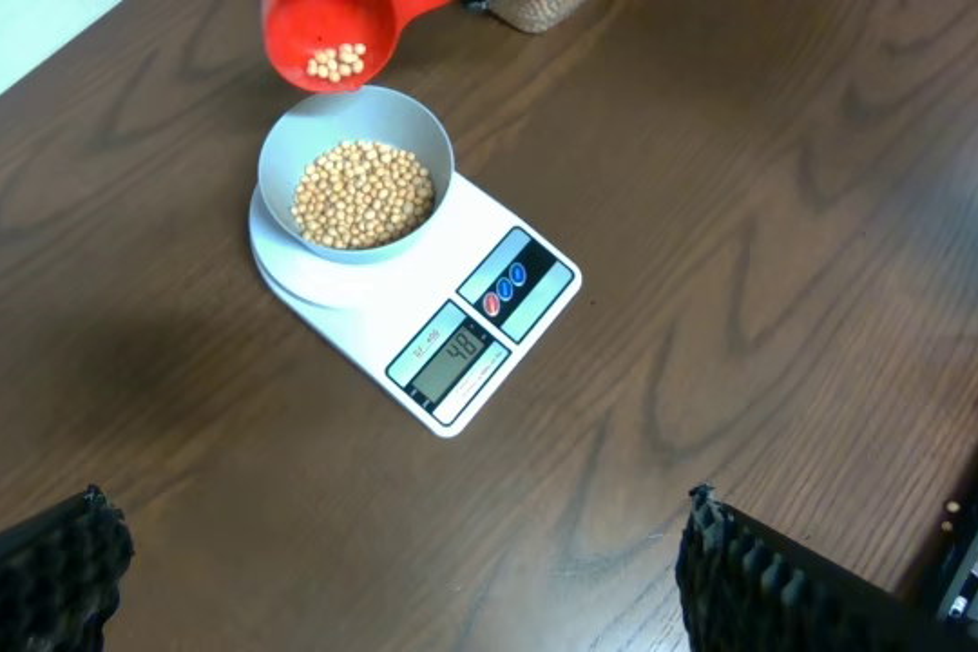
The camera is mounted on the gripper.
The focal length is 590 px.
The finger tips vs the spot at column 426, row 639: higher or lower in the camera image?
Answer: higher
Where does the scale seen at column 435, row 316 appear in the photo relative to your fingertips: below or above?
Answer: above
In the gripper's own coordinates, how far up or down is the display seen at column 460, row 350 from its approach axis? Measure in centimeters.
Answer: 11.5 down
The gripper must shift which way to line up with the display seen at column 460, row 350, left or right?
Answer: right
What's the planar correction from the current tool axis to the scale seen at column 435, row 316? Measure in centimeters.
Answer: 2.0 to the right / 9.6 down
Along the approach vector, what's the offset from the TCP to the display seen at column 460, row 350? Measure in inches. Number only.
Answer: 10.8
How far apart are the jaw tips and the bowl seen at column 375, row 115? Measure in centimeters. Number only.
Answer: 35.0
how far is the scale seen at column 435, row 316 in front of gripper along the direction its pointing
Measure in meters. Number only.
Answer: 0.288
